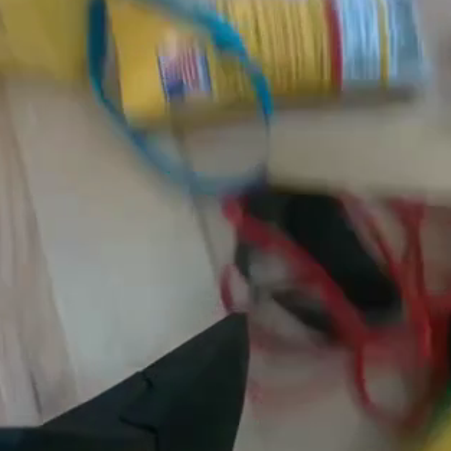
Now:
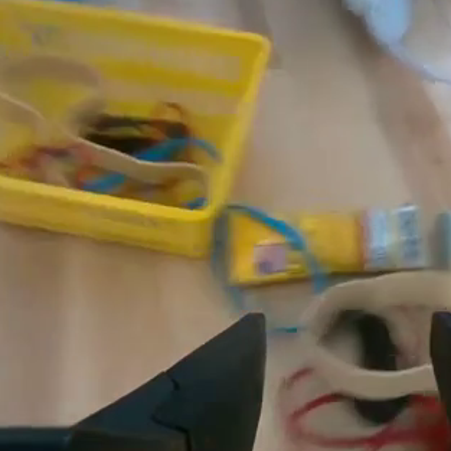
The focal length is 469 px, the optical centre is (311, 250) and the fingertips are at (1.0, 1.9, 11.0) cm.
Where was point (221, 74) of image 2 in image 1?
out of view
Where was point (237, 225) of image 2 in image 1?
[122, 17]
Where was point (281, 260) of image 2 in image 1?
[204, 78]
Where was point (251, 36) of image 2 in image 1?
out of view
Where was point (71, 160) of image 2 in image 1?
out of view
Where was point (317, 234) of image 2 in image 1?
[261, 28]
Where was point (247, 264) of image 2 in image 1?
[149, 88]
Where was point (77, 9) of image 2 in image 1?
out of view
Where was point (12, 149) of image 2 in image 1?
out of view
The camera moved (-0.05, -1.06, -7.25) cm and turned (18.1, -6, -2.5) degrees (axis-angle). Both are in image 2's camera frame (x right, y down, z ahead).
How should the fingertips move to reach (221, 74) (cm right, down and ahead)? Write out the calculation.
Same point in image 1: out of view, so can't triangulate
Depth by eye ≈ 24.4 cm
Right of the camera = (x − centre x) × depth / focal length = (221 − 311) × 24.4 / 469 = -4.7 cm
Down from the camera = (y − centre y) × depth / focal length = (74 − 250) × 24.4 / 469 = -9.2 cm
Offset = (right, down, depth) − fingertips = (-4.7, -9.2, 24.4) − (1.0, 1.9, 11.0) = (-5.7, -11.1, 13.4) cm
If I closed now, would that point be between the fingertips? no
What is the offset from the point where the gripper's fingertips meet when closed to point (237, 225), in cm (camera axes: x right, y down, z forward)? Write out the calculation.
Same point in image 1: (122, 17)
Lens distortion: small
With the camera's turn undone = (122, 17) rotated by (-18.1, 6, 2.5) degrees = (198, 180)
Disparity in y = 180 − 225 = -45 px
Pixels from centre = 180 − 250 = -70 px
Depth = (focal length × move down − pixels from centre × move ahead) / disparity = (469 × (-1.06) − (-70) × (-7.25)) / (-45) = (-497.14 − 507.5) / (-45) = -1004.64 / (-45) = 22.3 cm
Right of the camera = (x − centre x) × depth / focal length = (237 − 311) × 22.3 / 469 = -3.5 cm
Down from the camera = (y − centre y) × depth / focal length = (225 − 250) × 22.3 / 469 = -1.2 cm
Offset = (right, down, depth) − fingertips = (-3.5, -1.2, 22.3) − (1.0, 1.9, 11.0) = (-4.5, -3.1, 11.3) cm
If I closed now, would that point be between the fingertips? no
